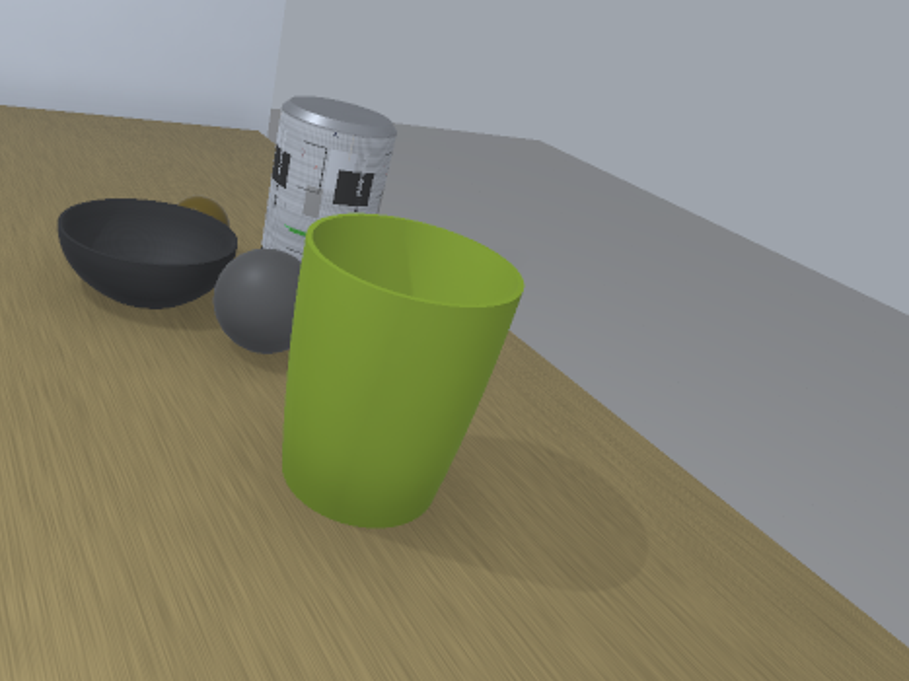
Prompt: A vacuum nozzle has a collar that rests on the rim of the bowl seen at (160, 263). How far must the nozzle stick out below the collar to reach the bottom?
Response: 1.4 in

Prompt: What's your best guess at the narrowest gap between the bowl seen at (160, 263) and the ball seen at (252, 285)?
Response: 0.4 in

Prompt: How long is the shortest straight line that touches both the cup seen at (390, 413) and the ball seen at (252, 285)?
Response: 1.9 in

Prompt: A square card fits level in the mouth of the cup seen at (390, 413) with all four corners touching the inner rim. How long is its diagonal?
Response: 3.2 in

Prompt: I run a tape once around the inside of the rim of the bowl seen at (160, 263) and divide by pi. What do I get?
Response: 3.7 in

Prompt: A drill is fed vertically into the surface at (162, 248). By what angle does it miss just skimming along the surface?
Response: 41 degrees

